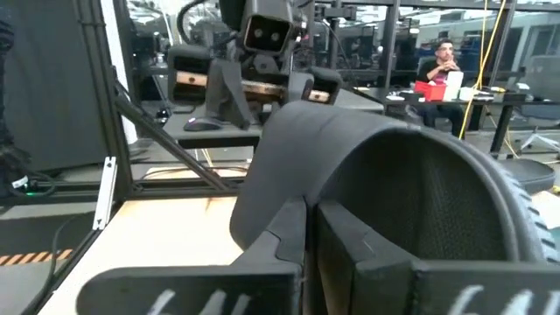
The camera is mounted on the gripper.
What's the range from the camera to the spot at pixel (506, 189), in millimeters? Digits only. 99
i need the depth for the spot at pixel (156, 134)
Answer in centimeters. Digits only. 60.5
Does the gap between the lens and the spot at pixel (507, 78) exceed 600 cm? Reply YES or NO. NO.
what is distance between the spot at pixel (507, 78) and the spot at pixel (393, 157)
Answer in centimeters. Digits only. 448.8
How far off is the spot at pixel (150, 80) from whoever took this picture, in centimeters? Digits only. 333.0
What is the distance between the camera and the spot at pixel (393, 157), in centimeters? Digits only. 13.5
